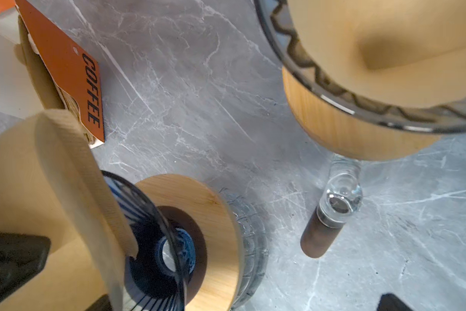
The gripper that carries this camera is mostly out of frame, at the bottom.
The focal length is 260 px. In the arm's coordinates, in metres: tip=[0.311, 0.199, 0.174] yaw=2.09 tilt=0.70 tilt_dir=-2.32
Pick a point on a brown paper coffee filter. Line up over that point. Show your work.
Brown paper coffee filter: at (426, 22)
Where the gripper would land: (289, 249)
Gap right in the image ~ 0.081 m
Gap up in the image ~ 0.114 m
Image right, in the arm's axes = (cos(yaw), sin(yaw)) = (cos(2.09), sin(2.09)) = (-0.496, 0.868)
Image up, in the arm's axes = (-sin(yaw), cos(yaw)) = (-0.868, -0.496)
Move = gap right * image right + gap up * image up = 0.081 * (-0.496, 0.868) + 0.114 * (-0.868, -0.496) = (-0.139, 0.014) m
Goal = tip + move = (0.311, 0.199) + (-0.139, 0.014) = (0.172, 0.213) m
Distance to move = sqrt((-0.139)**2 + 0.014**2) = 0.140 m
Lined up before moving (within 0.02 m)? 0.140 >= 0.02, so no
